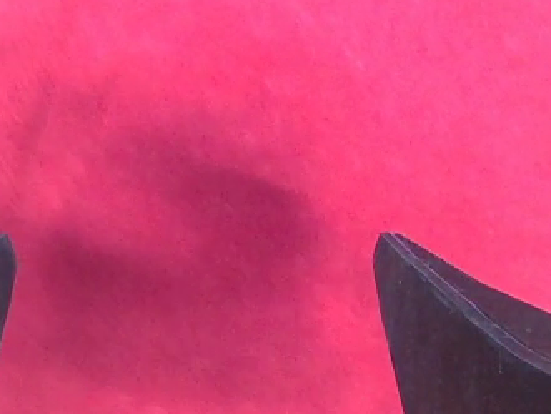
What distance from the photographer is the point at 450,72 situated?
18.2 centimetres

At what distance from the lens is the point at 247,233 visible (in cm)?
18.0

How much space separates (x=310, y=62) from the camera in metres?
0.176

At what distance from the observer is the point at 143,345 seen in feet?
0.588

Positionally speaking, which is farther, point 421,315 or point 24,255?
point 24,255

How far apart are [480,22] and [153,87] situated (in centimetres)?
9.1

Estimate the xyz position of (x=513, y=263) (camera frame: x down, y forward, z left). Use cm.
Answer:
(1.6, 19.2, -6.7)

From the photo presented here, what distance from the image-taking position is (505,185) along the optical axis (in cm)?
18.9

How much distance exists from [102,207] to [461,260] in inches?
4.00

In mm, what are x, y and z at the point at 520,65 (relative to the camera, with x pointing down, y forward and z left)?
(-40, 185, -68)

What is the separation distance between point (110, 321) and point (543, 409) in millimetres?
125

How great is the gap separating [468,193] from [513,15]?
51mm

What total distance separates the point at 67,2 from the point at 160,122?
0.040 m

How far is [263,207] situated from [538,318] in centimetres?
9.2

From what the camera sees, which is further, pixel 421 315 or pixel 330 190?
pixel 330 190

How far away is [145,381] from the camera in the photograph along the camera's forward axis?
0.593 feet

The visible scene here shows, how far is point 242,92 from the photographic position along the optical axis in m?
0.173

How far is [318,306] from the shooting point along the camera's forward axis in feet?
0.610

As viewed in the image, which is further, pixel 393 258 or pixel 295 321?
pixel 295 321

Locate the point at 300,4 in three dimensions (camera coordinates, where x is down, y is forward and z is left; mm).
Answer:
(-54, 173, -7)

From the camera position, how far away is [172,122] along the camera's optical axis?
17.1 centimetres
